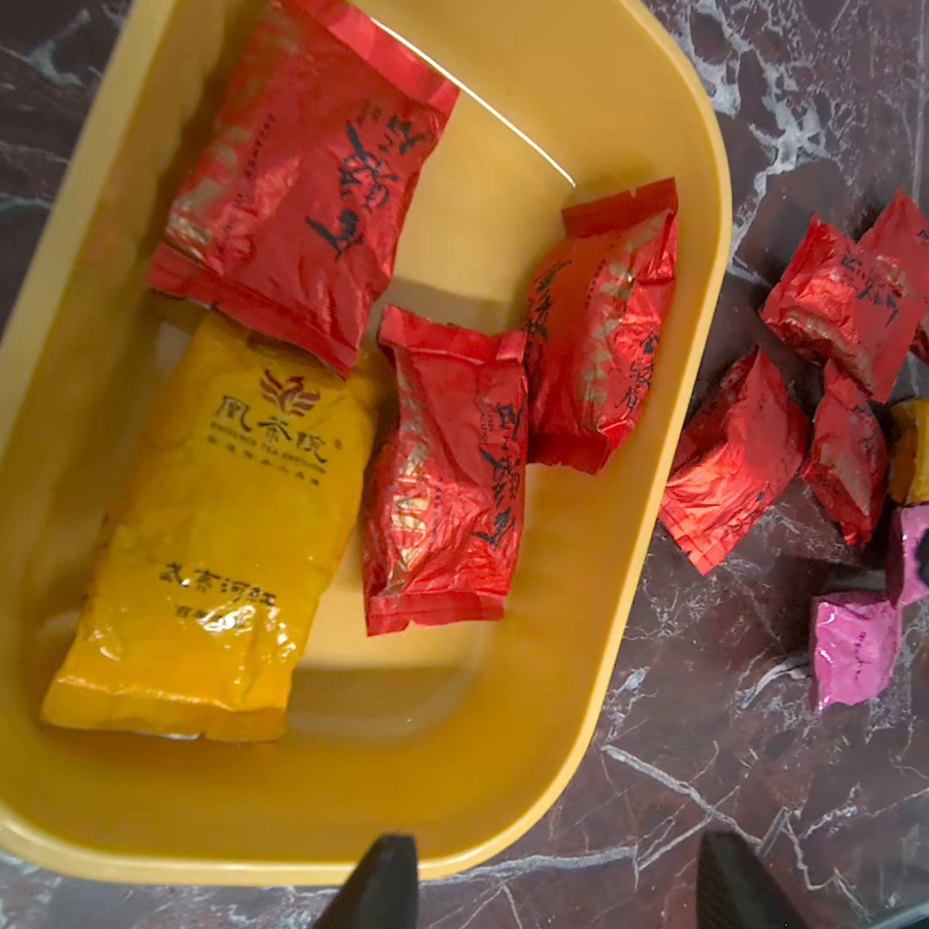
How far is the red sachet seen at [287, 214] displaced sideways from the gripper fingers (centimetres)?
Left: 7.2 cm
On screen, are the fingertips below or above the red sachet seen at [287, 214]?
Below
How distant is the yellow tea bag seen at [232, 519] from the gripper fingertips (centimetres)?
About 11.5 cm
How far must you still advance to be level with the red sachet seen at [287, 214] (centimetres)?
About 11.8 cm
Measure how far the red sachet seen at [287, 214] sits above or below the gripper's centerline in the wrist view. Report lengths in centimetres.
Up: 8.0 cm
